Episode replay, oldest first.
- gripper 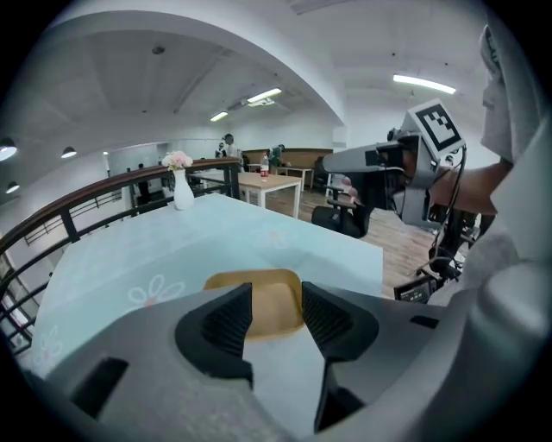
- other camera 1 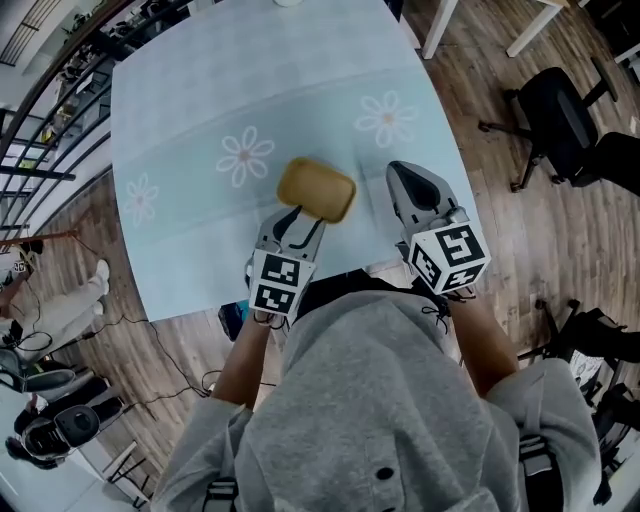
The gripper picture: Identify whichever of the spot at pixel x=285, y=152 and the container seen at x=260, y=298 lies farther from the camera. The spot at pixel x=285, y=152
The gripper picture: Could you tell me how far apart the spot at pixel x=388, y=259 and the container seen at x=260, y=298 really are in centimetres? 184.6 cm
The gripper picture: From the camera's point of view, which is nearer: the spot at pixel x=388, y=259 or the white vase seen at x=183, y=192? The white vase seen at x=183, y=192
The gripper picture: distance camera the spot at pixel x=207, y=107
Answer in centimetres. 394.7 cm
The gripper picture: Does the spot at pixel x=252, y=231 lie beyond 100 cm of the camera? Nope
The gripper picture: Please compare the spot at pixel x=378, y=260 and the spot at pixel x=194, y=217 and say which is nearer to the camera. The spot at pixel x=378, y=260
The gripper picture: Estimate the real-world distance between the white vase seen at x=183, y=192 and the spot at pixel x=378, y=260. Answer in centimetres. 82.9 cm
